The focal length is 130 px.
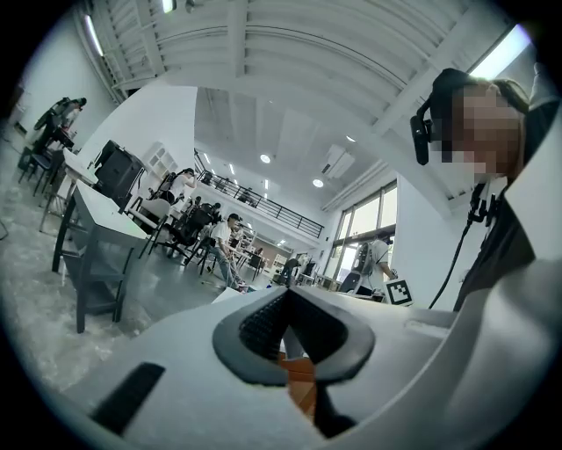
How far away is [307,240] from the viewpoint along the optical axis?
6.816 meters

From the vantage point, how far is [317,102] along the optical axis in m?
1.241

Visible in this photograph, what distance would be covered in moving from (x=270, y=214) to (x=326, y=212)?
3.361 meters

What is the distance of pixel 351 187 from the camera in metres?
5.233

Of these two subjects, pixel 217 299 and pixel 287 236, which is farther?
pixel 287 236

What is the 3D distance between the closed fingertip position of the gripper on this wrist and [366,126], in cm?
195.4

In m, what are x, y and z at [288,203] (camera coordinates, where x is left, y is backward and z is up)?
(-0.133, -7.993, 1.127)

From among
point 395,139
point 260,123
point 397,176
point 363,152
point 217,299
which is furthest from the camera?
point 260,123

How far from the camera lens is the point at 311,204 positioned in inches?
307.15

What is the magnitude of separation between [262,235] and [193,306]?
6333mm

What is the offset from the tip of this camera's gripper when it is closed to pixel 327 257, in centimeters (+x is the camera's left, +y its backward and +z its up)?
(-186.3, -572.9, -155.9)

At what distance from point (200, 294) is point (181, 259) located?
3.717 ft

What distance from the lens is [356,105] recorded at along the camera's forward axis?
1170 millimetres

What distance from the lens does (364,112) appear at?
1189 mm

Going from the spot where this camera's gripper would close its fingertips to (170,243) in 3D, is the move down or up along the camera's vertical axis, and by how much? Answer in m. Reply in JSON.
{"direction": "down", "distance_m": 0.339}

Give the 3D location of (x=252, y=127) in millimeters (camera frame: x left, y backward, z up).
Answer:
(1690, -5716, 4704)

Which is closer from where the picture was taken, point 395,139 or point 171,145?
point 395,139

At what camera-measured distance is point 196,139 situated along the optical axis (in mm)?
6836

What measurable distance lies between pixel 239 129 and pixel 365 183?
6.696 metres

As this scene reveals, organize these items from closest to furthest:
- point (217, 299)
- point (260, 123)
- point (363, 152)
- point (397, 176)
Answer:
point (217, 299) → point (397, 176) → point (363, 152) → point (260, 123)

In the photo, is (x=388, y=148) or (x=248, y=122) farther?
(x=248, y=122)

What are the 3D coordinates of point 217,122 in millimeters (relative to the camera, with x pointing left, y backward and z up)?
(3824, -5860, 5519)

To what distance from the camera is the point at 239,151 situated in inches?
277.30

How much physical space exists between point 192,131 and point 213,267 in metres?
4.141

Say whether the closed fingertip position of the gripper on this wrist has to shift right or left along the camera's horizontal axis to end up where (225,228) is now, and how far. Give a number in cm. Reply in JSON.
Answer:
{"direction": "left", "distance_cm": 113.1}

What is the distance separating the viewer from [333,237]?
20.384 feet

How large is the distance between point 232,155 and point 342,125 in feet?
24.919
